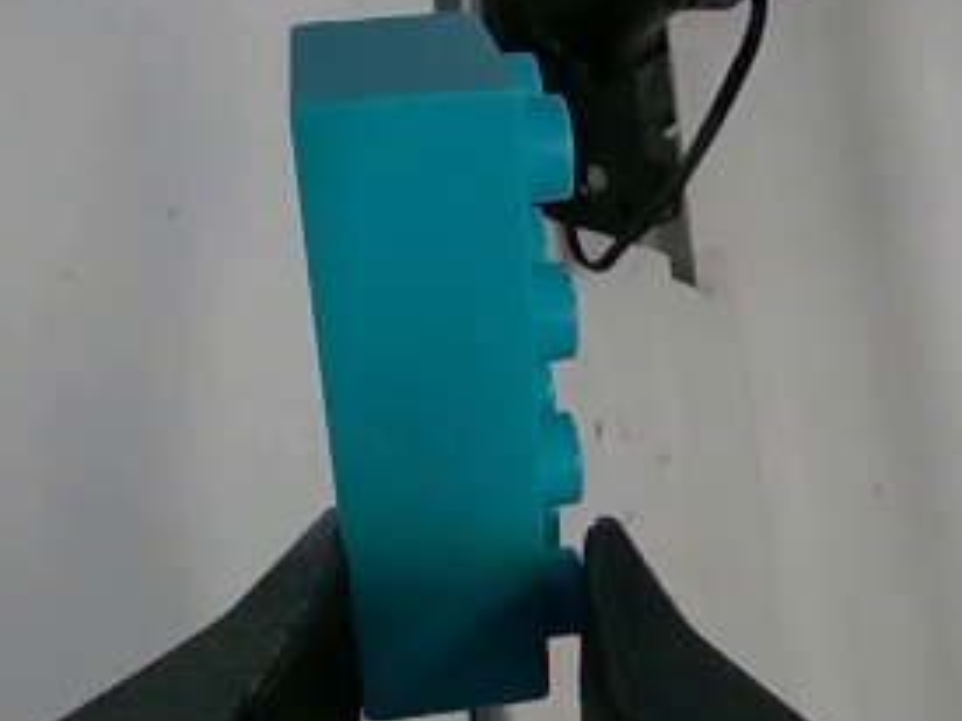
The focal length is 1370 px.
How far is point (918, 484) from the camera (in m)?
0.629
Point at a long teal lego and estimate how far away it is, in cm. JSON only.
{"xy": [428, 134], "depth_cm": 11.2}
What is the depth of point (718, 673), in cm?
9.9
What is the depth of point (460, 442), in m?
0.124
